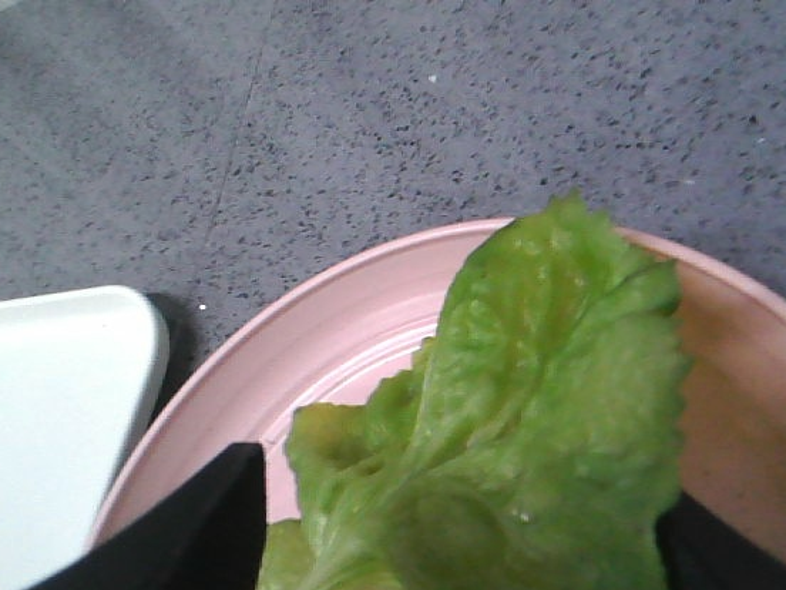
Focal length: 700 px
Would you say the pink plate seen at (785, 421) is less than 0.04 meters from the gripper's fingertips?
no
